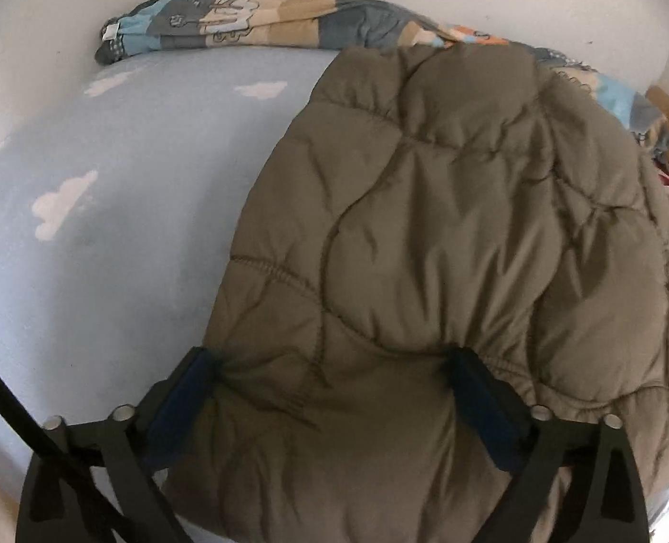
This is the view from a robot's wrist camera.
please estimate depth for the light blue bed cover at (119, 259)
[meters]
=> 0.170 m
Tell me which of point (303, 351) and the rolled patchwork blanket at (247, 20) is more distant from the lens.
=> the rolled patchwork blanket at (247, 20)
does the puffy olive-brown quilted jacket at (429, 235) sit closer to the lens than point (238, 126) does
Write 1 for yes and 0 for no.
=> 1
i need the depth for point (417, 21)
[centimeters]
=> 43.5 cm
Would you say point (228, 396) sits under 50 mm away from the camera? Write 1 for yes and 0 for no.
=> 0
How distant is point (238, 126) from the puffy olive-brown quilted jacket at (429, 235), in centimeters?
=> 25.8 cm
